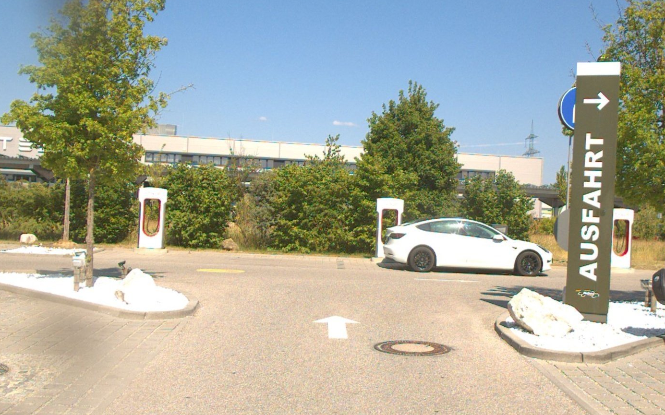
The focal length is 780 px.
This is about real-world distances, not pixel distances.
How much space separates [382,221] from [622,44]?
12364 mm

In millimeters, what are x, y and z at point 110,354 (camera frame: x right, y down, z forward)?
(-2113, 1333, 7450)

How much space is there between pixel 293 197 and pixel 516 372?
1845 cm

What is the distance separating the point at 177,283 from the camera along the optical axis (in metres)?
12.7

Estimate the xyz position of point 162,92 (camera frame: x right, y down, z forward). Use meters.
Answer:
(-2.50, -1.61, 11.44)

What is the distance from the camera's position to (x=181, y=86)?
11.4 metres

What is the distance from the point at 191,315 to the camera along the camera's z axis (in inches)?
377

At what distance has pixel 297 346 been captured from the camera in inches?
310

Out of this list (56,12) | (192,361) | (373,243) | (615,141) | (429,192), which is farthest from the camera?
(429,192)

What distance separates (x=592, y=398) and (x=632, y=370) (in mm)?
1242

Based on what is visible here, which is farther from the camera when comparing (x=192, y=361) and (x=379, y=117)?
(x=379, y=117)

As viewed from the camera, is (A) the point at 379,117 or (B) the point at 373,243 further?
(A) the point at 379,117

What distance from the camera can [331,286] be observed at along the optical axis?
1345 cm

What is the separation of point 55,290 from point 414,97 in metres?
19.6

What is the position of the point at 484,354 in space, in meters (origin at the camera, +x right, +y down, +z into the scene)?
(1.49, 1.37, 7.55)

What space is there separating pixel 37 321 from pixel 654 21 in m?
9.03

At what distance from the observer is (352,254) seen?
24961mm

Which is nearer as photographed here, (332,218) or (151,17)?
(151,17)

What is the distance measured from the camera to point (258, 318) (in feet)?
31.0

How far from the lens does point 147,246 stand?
22774mm

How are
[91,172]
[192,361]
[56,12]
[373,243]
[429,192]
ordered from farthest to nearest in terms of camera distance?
[429,192], [373,243], [91,172], [56,12], [192,361]

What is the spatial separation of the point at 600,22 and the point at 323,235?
14815 millimetres

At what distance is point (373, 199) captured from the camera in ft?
83.2
